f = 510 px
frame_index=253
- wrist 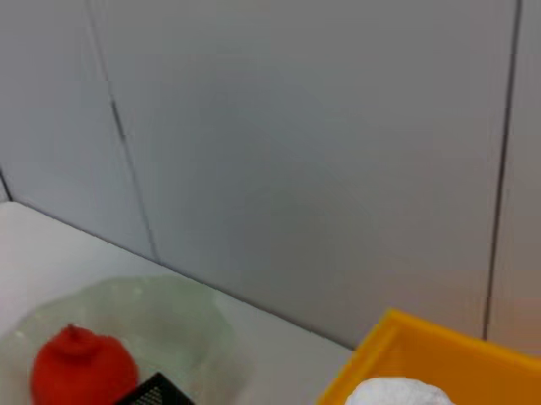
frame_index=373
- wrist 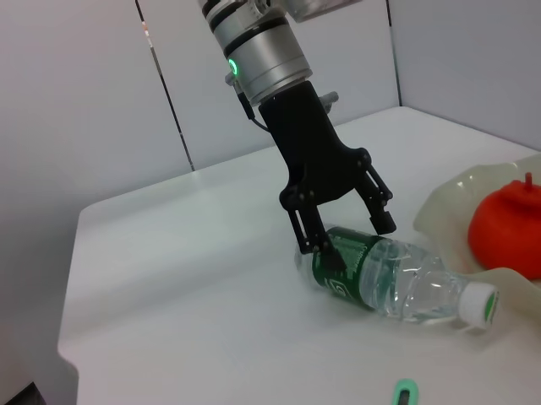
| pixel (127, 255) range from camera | 65.0 cm. |
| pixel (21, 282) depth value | 87.4 cm. |
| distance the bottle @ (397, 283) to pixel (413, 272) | 1.5 cm. |
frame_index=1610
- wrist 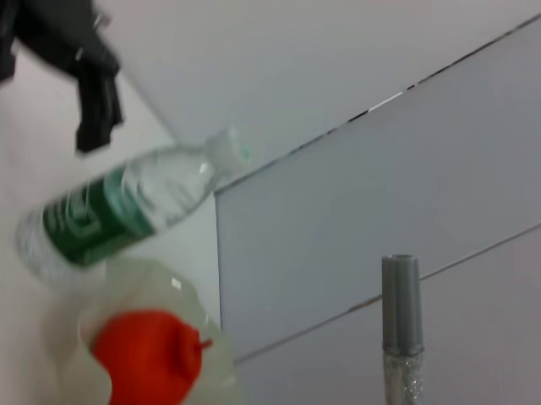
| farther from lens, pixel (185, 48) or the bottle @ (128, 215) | Pixel (185, 48). |
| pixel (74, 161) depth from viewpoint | 52.4 cm. |
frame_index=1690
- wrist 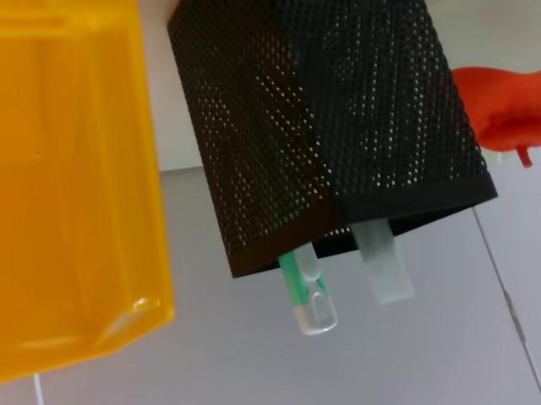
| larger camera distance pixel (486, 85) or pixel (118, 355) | Pixel (118, 355). |
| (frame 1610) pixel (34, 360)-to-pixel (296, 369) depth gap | 20.6 cm. |
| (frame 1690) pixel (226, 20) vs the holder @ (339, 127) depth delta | 2.7 cm. |
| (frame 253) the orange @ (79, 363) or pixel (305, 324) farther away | Pixel (305, 324). |
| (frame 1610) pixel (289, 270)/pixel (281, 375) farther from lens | Pixel (289, 270). |
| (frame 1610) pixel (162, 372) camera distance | 37.8 cm. |
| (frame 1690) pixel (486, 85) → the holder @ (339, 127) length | 16.8 cm. |
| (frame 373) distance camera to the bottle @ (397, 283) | 39.8 cm. |
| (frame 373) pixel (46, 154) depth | 80.8 cm. |
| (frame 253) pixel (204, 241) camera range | 55.3 cm. |
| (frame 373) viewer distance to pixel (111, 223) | 75.8 cm. |
